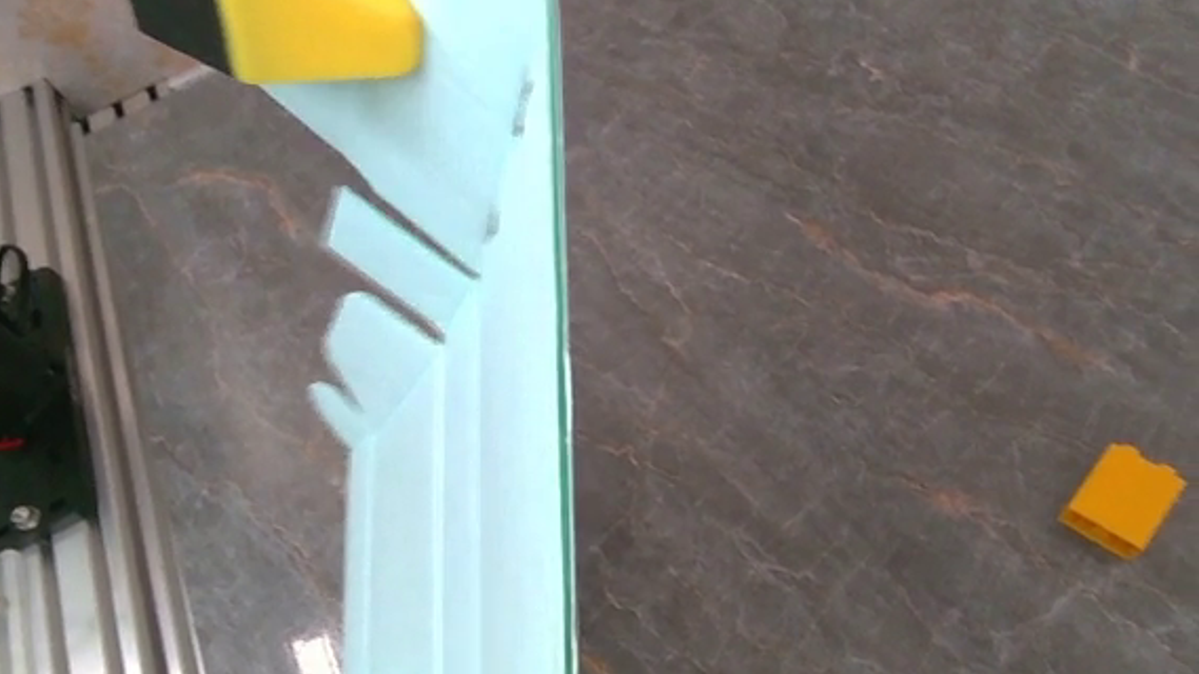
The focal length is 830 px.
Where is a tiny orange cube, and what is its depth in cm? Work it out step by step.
Location: (1126, 498)
Edges: (1096, 542), (1147, 462)
Apparent size = √((1147 − 1096)² + (542 − 462)²) = 95 px
True size ≈ 4.1 cm
Depth = focal length × true size ÷ apparent size = 830 × 4.1 ÷ 95 = 35.8 cm
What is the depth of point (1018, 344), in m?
0.403
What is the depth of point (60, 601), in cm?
44.9
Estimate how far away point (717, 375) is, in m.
0.428
